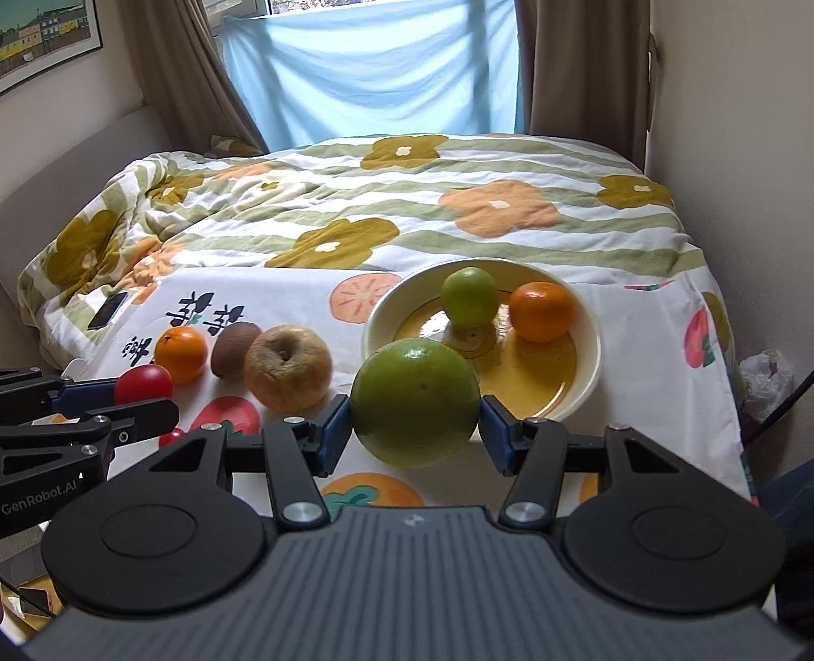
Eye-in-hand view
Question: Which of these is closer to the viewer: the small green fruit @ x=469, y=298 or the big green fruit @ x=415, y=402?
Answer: The big green fruit

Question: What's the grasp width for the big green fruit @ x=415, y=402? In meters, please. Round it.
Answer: Roughly 0.04 m

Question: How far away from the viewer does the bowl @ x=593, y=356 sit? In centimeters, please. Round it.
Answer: Roughly 27 cm

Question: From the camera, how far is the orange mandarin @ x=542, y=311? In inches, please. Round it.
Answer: Roughly 12 in

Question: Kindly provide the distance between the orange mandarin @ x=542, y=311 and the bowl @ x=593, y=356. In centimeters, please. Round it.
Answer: Roughly 6 cm

